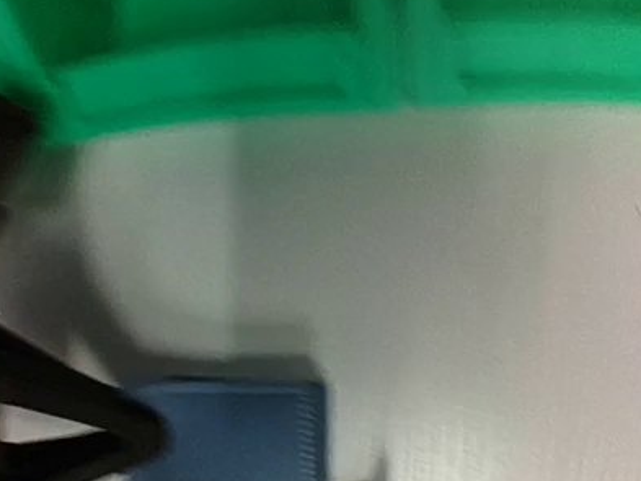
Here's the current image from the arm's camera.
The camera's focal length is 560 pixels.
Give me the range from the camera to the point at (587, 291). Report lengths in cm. roughly 17.1 cm
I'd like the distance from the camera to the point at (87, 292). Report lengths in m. roughly 0.201 m
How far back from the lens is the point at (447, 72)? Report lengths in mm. roughly 146 mm
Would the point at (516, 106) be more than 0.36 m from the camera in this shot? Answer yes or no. no
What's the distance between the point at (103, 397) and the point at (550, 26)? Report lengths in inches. roughly 6.7 in
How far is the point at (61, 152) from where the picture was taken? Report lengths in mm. roughly 203 mm
